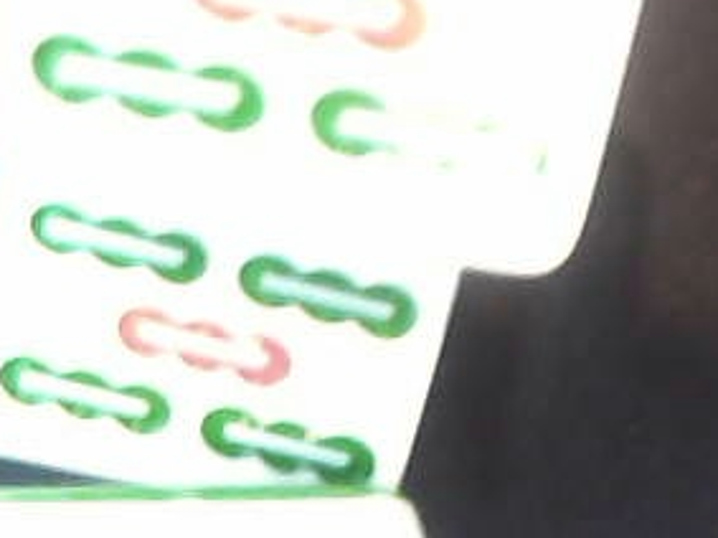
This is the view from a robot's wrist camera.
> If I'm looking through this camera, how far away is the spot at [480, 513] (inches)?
5.4 in.
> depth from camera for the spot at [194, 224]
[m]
0.106 m.
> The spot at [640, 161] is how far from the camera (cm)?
12.6 cm.
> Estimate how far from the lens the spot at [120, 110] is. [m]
0.085 m.
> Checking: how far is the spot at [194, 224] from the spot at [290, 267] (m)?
0.010 m.
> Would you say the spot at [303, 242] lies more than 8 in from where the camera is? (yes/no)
No.
